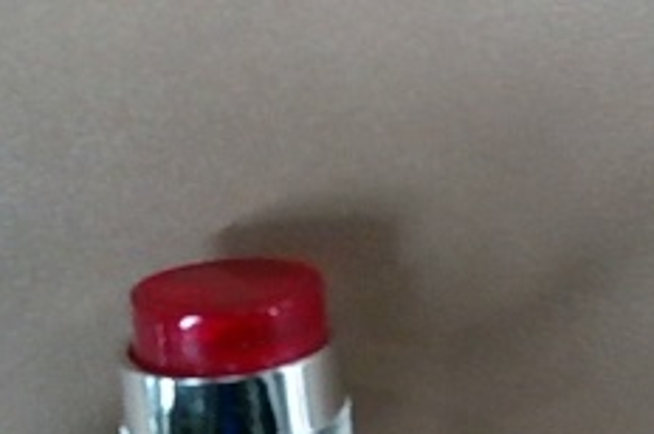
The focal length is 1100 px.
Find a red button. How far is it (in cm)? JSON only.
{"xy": [224, 317], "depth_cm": 12.0}
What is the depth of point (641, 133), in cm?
13.7
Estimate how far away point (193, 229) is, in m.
0.142
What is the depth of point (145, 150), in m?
0.140
